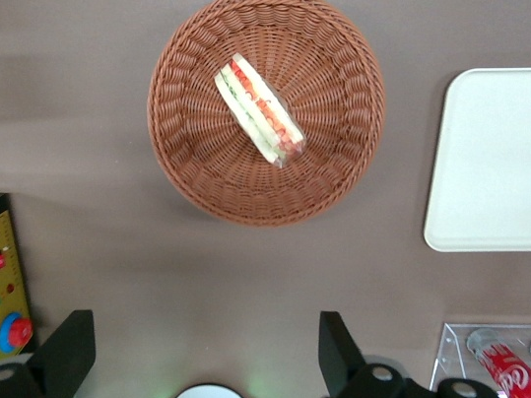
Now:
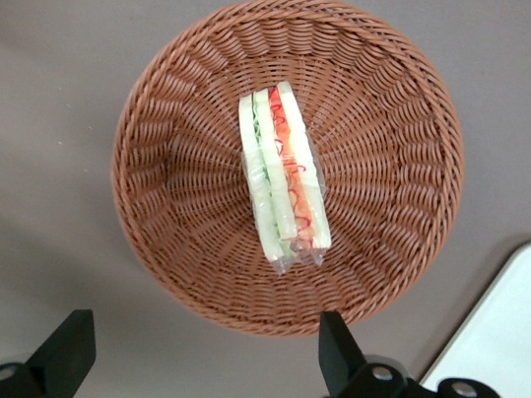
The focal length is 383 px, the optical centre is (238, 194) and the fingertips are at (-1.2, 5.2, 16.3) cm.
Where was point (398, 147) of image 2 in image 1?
[330, 58]
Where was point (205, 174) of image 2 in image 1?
[216, 137]
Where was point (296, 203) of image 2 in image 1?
[273, 123]
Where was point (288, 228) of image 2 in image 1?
[273, 139]
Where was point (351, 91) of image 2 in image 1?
[282, 37]
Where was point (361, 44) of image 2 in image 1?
[271, 7]
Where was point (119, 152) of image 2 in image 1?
[157, 146]
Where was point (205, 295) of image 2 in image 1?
[251, 212]
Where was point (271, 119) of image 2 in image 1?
[238, 81]
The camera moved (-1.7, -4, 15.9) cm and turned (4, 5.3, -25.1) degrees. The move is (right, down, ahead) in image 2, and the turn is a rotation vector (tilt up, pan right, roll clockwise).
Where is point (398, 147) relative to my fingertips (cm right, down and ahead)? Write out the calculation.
Same point in image 1: (330, 58)
Lens distortion: small
Without the rotation = (330, 58) rotated by (-4, -5.3, 25.1) degrees = (334, 131)
Disparity in x = 334 - 398 = -64 px
Pixels from centre = 334 - 238 = 96 px
Depth = (focal length × move right - pixels from centre × move ahead) / disparity = (383 × (-1.7) - 96 × 15.9) / (-64) = (-651.1 - 1526.4) / (-64) = -2177.5 / (-64) = 34.0 cm
Right of the camera = (x - centre x) × depth / focal length = (398 - 238) × 34.0 / 383 = 14.2 cm
Down from the camera = (y - centre y) × depth / focal length = (147 - 194) × 34.0 / 383 = -4.2 cm
From the fingertips = (right, down, depth) - fingertips = (14.2, -4.2, 34.0) - (-1.2, 5.2, 16.3) = (15.4, -9.4, 17.7) cm
Would closing now pinch that exact spot? no
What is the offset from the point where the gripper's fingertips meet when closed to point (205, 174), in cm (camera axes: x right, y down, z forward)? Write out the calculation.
Same point in image 1: (216, 137)
Lens distortion: small
Without the rotation = (216, 137) rotated by (-4, -5.3, 25.1) degrees = (202, 151)
Disparity in y = 151 - 174 = -23 px
Pixels from centre = 151 - 194 = -43 px
Depth = (focal length × move down - pixels from centre × move ahead) / disparity = (383 × (-4) - (-43) × 15.9) / (-23) = (-1532 - (-683.7)) / (-23) = -848.3 / (-23) = 36.9 cm
Right of the camera = (x - centre x) × depth / focal length = (205 - 238) × 36.9 / 383 = -3.2 cm
Down from the camera = (y - centre y) × depth / focal length = (174 - 194) × 36.9 / 383 = -1.9 cm
From the fingertips = (right, down, depth) - fingertips = (-3.2, -1.9, 36.9) - (-1.2, 5.2, 16.3) = (-2.0, -7.1, 20.6) cm
Would closing now pinch that exact spot? no
